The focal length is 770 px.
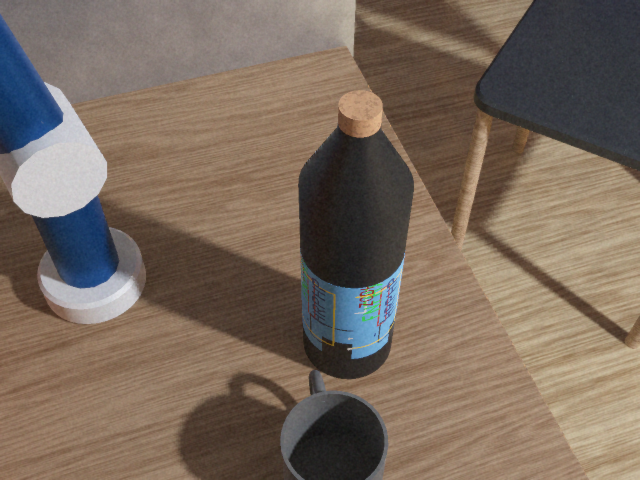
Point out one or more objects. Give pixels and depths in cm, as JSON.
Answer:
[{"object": "bottle", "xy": [353, 241], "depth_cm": 57.1}]

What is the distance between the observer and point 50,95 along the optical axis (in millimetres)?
612

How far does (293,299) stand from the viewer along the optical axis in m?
0.799

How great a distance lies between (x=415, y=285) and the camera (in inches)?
31.87

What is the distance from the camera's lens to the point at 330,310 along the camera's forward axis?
25.71 inches

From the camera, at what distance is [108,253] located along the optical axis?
0.751 meters

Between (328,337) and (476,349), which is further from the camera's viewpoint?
(476,349)

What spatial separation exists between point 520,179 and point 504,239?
18.3 centimetres

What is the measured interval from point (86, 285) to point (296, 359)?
21.9cm

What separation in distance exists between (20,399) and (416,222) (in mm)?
446

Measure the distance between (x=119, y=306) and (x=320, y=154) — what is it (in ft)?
1.050

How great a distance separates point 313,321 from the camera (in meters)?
0.687

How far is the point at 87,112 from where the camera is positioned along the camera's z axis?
970 mm

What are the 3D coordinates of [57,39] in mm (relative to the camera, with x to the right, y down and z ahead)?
(-307, -235, 904)

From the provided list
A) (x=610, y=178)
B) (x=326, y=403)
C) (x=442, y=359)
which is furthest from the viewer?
(x=610, y=178)

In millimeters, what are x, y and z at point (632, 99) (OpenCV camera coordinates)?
(500, -225, 1235)

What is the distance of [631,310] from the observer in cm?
153.4

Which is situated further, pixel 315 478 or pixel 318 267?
pixel 315 478
